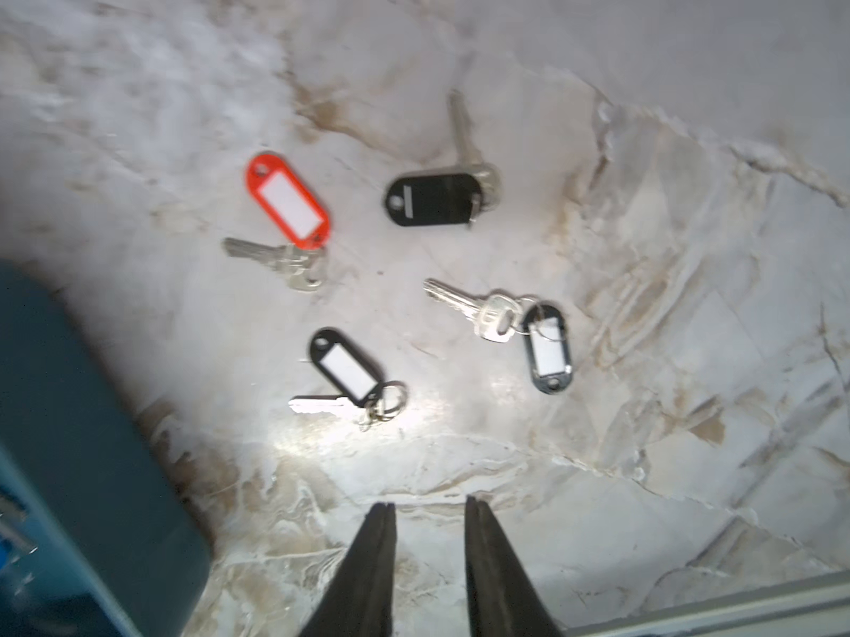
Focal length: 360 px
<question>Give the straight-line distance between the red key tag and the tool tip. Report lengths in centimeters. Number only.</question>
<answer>15</answer>
